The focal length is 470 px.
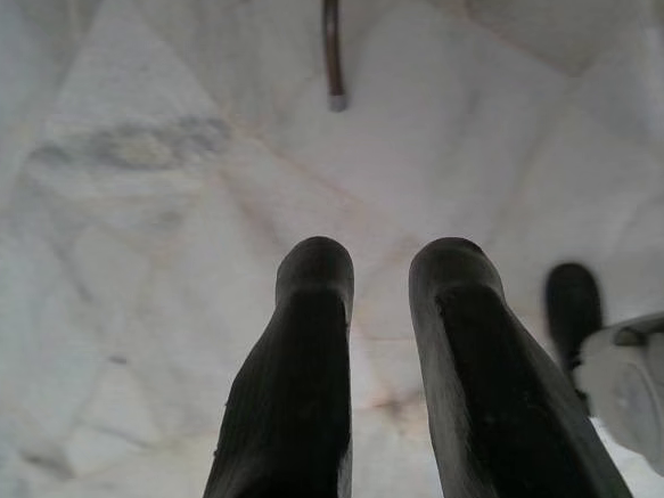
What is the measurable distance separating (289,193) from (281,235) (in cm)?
6.1

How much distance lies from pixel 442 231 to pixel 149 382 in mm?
500

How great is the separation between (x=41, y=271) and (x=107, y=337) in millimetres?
170

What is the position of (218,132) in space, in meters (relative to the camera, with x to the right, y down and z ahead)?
(-0.165, -0.169, 0.676)

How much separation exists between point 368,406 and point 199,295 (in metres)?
0.29

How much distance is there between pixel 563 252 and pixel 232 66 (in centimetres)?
51.8

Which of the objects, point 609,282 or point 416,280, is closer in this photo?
point 416,280

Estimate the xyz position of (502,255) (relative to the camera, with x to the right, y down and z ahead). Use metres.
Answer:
(0.221, 0.009, 0.590)

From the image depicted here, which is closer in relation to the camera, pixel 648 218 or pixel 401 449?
pixel 648 218

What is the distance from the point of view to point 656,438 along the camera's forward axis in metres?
0.28

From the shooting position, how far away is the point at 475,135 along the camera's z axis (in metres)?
0.59

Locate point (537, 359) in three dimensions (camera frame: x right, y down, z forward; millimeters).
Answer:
(29, 16, 65)

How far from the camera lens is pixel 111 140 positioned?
28.80 inches

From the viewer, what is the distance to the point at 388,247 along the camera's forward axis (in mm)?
627

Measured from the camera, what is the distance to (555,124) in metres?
0.57

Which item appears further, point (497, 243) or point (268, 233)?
point (268, 233)

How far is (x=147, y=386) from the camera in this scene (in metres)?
0.73

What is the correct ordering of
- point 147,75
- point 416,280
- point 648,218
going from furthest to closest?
point 147,75
point 648,218
point 416,280

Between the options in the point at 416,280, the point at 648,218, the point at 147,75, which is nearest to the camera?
the point at 416,280

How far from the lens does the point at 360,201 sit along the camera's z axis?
633 mm

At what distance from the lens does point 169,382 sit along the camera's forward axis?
2.359 feet

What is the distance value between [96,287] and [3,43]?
490 mm

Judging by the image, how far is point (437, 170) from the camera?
607mm
